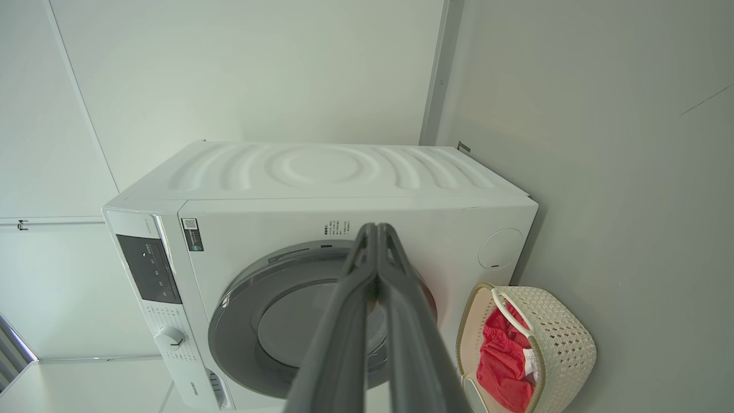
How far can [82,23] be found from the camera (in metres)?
0.708
